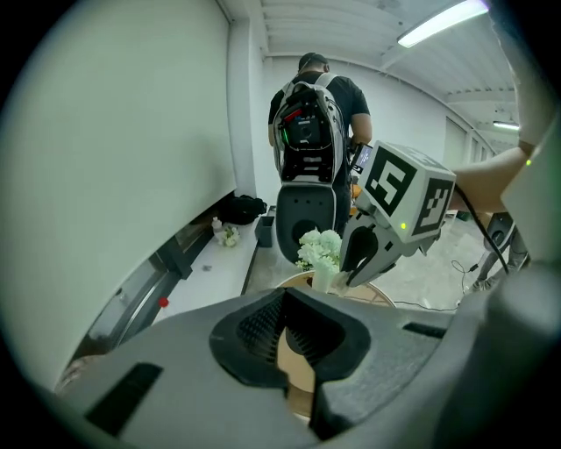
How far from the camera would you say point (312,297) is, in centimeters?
Approximately 8.6 cm.
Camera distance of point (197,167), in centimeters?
About 71.3 cm.
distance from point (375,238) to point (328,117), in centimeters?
approx 53.5 cm
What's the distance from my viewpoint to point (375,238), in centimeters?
Somewhere near 15.3 cm.
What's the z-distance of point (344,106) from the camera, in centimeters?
The camera is 46.9 cm from point (344,106).
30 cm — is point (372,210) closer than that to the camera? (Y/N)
Y
